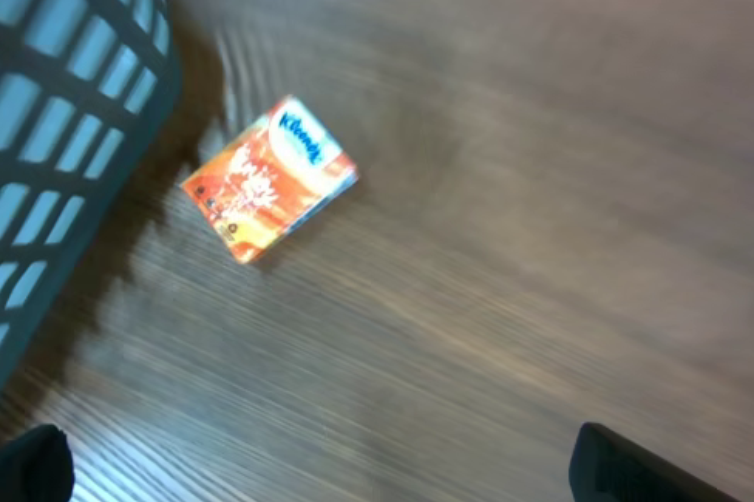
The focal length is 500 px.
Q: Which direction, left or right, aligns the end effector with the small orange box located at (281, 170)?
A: Pretty sure it's left.
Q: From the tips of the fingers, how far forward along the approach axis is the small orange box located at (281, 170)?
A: 17.2 centimeters from the fingertips.
